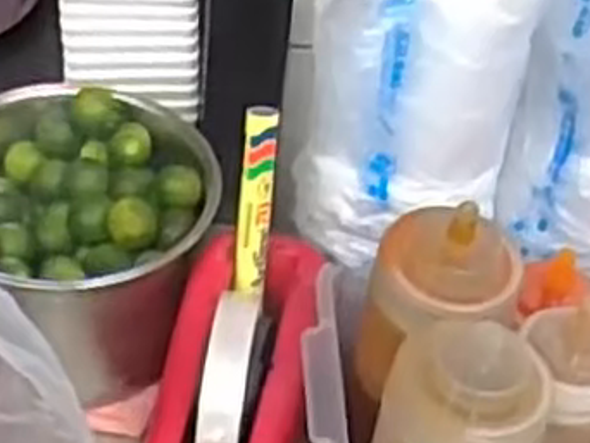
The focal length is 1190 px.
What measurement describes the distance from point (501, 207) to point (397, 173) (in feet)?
0.284

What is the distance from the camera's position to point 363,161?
22.49 inches

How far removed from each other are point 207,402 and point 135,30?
26.0 centimetres

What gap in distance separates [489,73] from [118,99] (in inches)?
8.14

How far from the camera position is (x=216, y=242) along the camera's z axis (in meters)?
0.598

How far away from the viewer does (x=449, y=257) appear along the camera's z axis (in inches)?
19.92

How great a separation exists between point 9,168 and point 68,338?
4.20 inches

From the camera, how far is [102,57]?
688 mm

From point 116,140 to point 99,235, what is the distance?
0.064m

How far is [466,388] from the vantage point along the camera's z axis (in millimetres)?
456

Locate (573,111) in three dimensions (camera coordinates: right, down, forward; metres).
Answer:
(0.132, -0.052, 0.573)

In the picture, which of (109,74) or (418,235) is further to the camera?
(109,74)

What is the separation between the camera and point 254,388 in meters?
0.540

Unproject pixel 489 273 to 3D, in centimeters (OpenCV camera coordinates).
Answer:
(8.2, 2.2, 50.8)

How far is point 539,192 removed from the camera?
61.4 cm

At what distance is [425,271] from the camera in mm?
512

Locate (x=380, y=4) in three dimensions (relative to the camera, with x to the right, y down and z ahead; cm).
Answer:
(3.8, -9.6, 53.1)

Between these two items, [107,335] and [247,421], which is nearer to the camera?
[247,421]

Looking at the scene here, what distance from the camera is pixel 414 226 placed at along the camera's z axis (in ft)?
1.682

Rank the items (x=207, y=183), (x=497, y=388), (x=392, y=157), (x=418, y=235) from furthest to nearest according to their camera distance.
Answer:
(x=207, y=183) > (x=392, y=157) > (x=418, y=235) > (x=497, y=388)

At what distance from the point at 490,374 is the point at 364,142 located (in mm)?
152

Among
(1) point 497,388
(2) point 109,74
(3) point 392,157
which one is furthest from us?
(2) point 109,74

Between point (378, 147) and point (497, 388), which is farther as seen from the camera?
point (378, 147)
